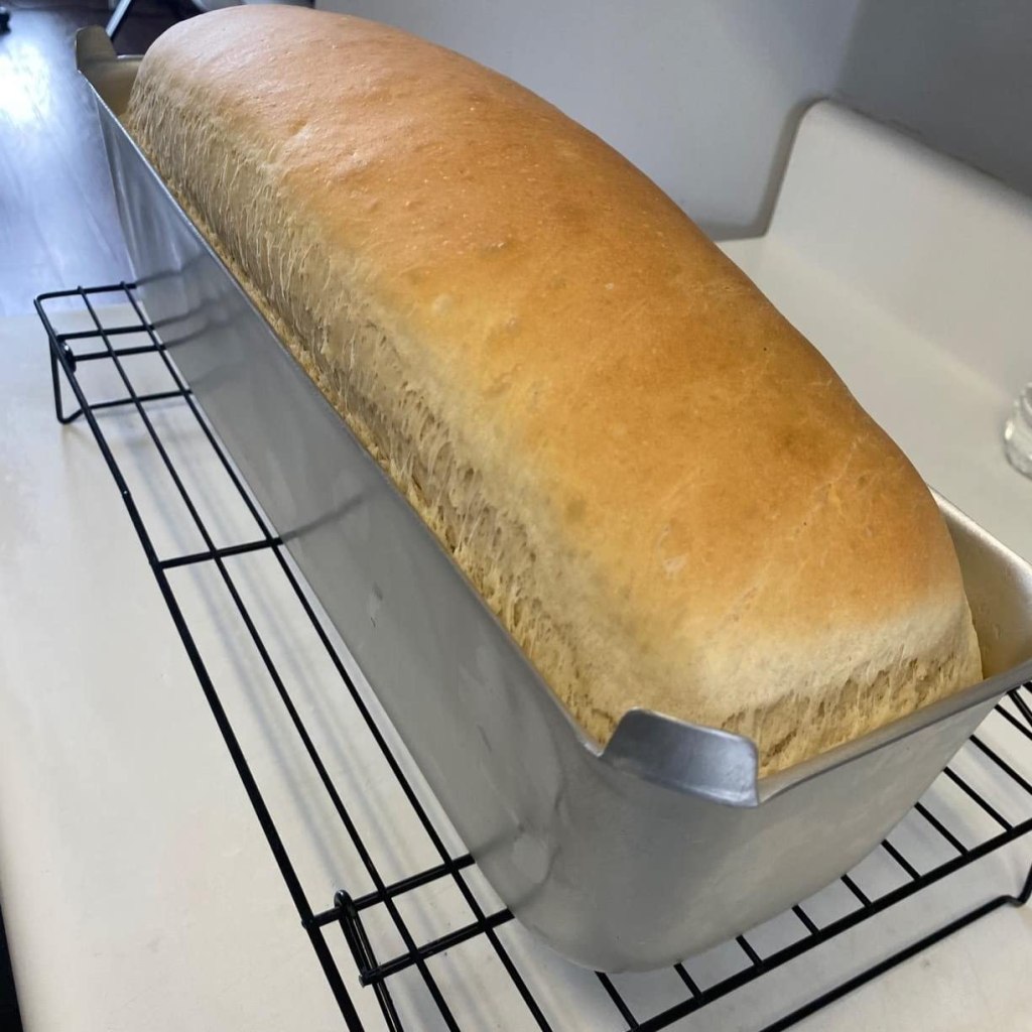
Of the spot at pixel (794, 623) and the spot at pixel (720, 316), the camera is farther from the spot at pixel (720, 316).
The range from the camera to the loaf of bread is 45.1 cm.
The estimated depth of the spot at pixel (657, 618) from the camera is 40.9 cm.
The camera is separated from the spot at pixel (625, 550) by 42.0 cm.
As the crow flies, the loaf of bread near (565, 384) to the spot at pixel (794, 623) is 9.9 cm.
